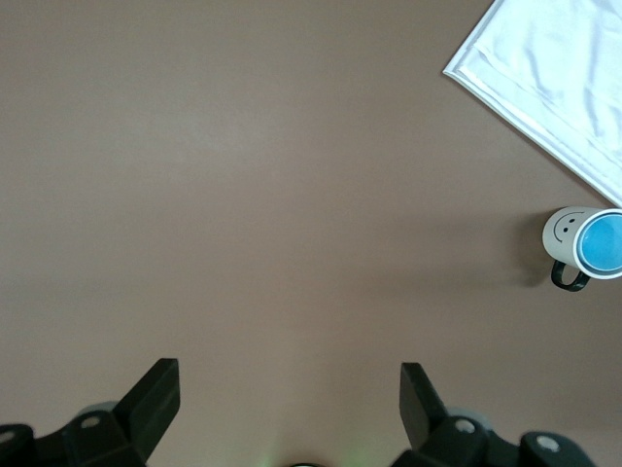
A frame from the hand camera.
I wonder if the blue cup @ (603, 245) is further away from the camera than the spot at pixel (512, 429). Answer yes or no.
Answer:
No.
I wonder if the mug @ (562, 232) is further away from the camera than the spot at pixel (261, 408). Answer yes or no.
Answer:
No.
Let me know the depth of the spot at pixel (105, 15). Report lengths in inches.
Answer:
Roughly 21.7 inches.
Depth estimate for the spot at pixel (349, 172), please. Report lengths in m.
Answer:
Roughly 0.576 meters.
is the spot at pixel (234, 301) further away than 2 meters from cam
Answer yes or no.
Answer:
No.
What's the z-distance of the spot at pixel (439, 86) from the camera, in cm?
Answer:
Roughly 55.2 centimeters.
